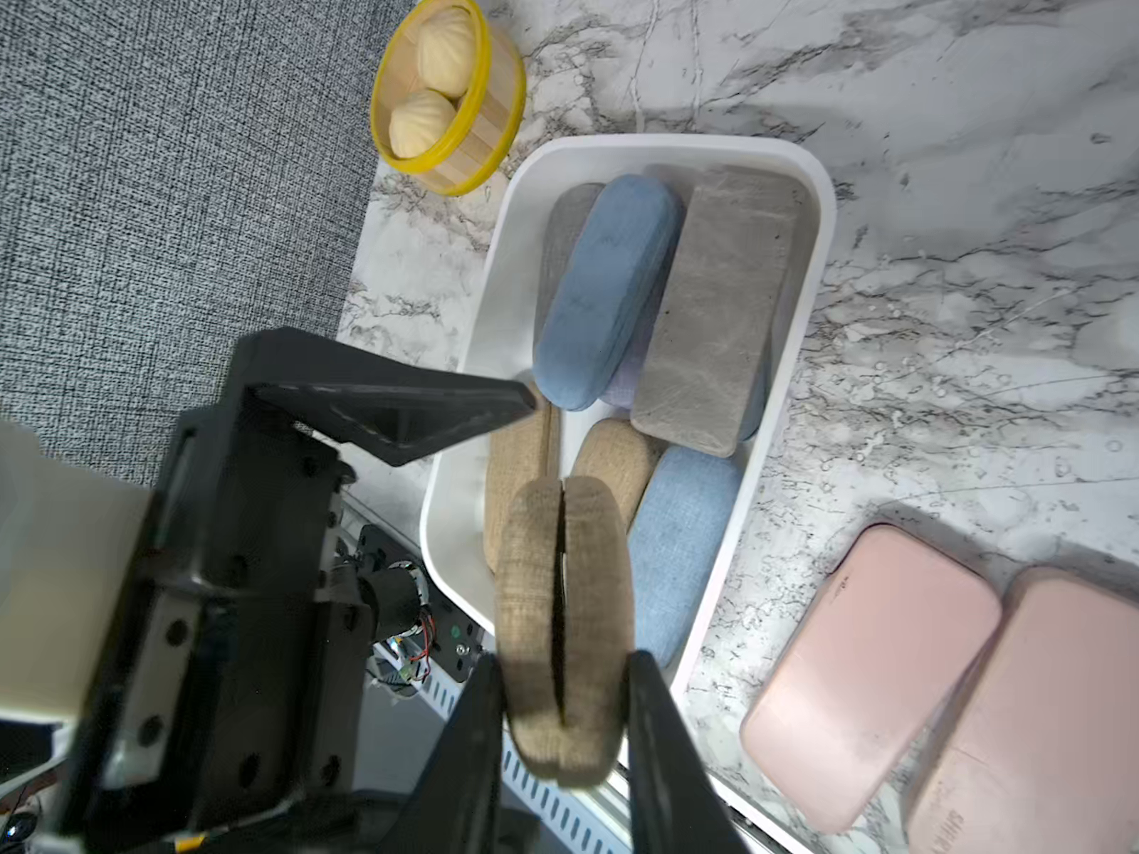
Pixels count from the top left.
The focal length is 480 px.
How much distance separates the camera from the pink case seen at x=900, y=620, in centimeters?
26.8

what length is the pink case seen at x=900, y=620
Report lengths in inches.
6.3

